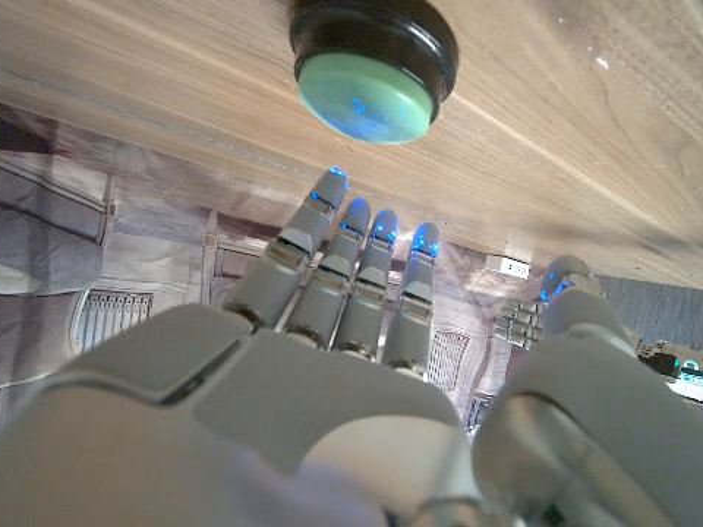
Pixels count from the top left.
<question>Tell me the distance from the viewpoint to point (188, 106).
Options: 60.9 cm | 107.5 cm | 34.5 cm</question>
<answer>34.5 cm</answer>
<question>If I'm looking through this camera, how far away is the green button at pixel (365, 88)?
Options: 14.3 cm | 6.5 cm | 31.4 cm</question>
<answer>14.3 cm</answer>
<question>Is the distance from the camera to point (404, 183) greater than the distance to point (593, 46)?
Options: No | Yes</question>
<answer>Yes</answer>
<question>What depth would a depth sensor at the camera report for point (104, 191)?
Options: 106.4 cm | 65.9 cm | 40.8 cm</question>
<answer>65.9 cm</answer>
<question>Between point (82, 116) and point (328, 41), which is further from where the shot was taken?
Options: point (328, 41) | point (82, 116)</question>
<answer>point (82, 116)</answer>
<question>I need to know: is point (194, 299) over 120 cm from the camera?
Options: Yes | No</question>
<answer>No</answer>
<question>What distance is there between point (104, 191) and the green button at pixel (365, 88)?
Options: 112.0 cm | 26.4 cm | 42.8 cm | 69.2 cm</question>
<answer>69.2 cm</answer>
